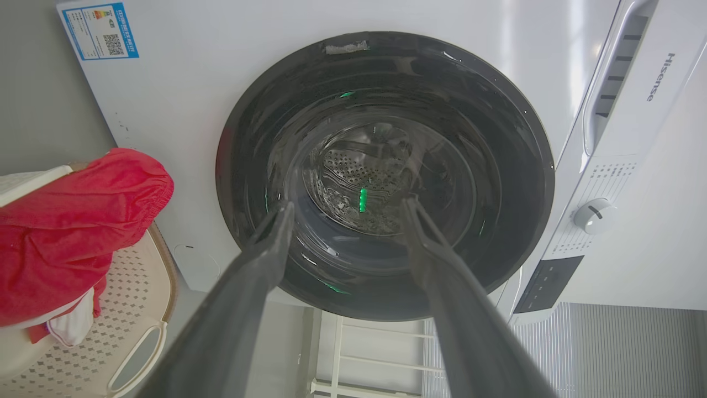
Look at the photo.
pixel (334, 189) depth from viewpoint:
20 inches.
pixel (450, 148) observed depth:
15 inches.
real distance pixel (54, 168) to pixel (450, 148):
19 inches.
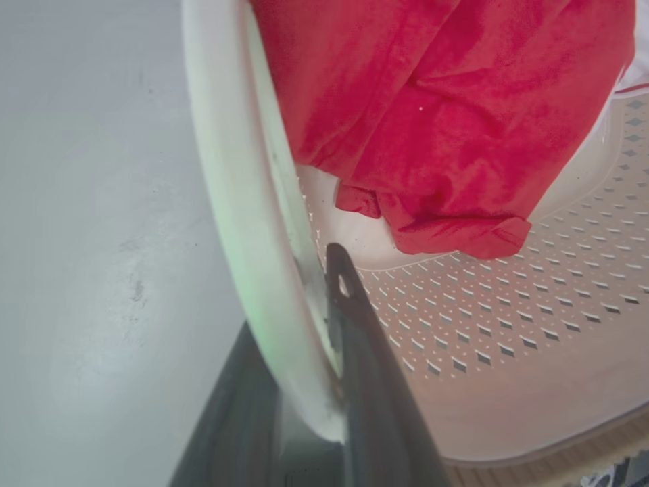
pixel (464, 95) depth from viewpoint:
8 inches.
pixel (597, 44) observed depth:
7 inches.
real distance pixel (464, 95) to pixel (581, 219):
7 inches.
